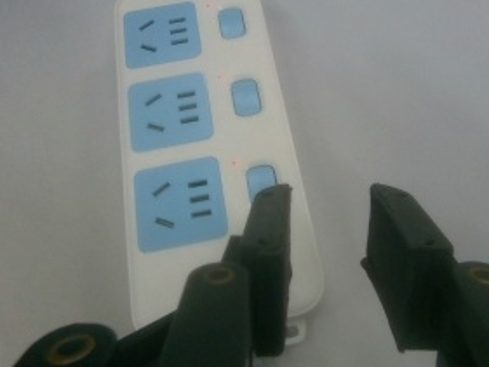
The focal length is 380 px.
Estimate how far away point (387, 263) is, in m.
0.084
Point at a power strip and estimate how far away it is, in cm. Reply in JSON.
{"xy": [206, 140], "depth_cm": 15.6}
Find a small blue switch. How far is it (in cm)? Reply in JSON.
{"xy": [244, 89], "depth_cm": 16.4}
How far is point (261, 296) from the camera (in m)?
0.076
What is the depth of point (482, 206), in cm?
17.6
